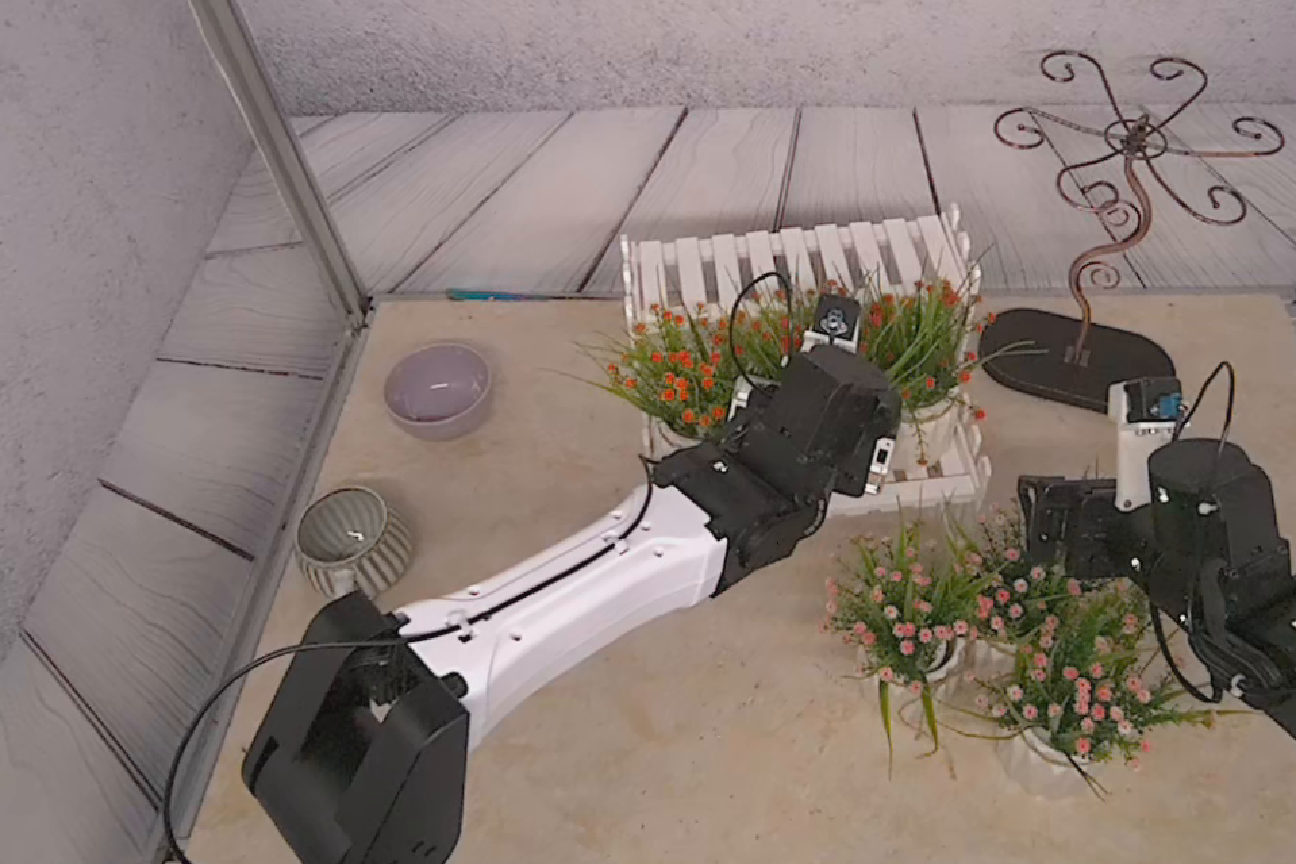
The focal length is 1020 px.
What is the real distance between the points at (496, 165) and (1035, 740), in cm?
80.3
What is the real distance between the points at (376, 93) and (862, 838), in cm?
85.9
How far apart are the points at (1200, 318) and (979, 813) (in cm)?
66.5
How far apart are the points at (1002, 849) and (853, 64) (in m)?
0.742
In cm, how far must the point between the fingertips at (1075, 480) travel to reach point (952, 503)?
10.0
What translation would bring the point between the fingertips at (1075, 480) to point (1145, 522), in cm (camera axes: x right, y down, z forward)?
1.2, 1.5, -12.5
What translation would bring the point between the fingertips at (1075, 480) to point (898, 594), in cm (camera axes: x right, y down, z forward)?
-14.2, 9.1, 0.0
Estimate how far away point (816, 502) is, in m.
0.663
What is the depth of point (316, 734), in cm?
46.4
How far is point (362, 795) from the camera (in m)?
0.444
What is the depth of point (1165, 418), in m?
0.693
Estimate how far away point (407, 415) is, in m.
1.068
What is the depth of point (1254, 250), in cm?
122.7
